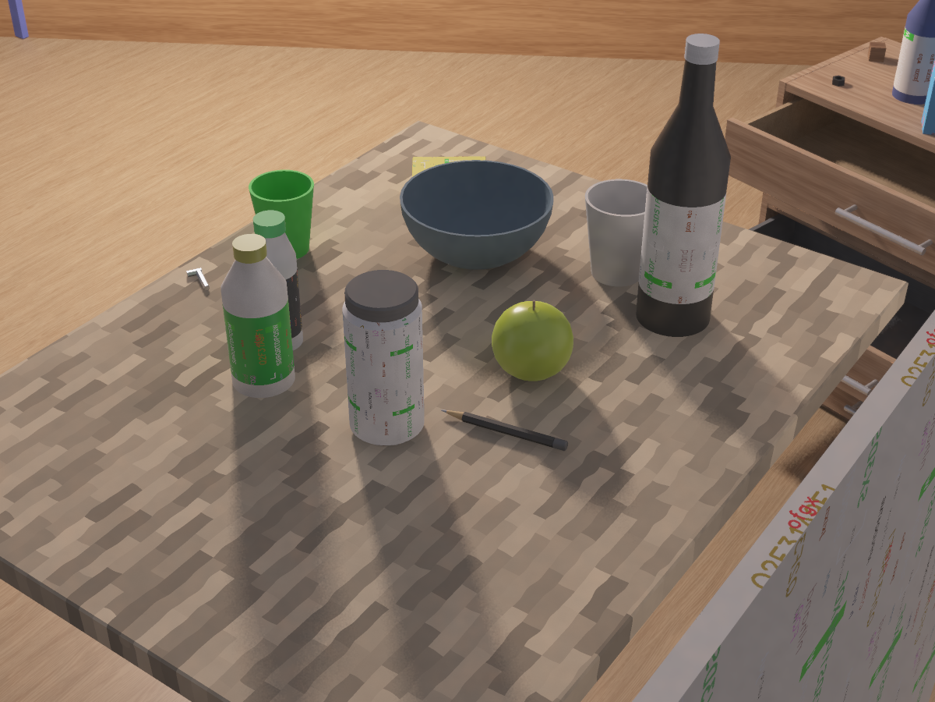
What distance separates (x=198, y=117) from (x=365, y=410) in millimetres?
2336

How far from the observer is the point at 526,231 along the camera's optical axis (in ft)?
4.654

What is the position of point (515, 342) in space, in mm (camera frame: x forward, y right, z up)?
(1274, 45, 8)

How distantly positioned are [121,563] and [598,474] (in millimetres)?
414

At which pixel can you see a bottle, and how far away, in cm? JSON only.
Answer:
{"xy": [685, 204], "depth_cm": 128.8}

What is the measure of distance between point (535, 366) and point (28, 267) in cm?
183.5

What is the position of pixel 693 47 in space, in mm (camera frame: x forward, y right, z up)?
(1223, 202, 271)

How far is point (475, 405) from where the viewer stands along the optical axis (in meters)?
1.287

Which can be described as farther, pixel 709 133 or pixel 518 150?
pixel 518 150

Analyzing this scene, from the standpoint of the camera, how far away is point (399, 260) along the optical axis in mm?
1494

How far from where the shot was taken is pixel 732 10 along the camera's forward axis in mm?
3571

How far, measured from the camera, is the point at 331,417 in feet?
4.171

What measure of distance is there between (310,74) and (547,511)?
2.615m

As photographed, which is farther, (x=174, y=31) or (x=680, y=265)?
(x=174, y=31)

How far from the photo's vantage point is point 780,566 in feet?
2.654

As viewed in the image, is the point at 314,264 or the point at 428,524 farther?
the point at 314,264

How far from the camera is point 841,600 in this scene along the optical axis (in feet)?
3.305

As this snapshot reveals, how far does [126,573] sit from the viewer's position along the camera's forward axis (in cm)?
110.8
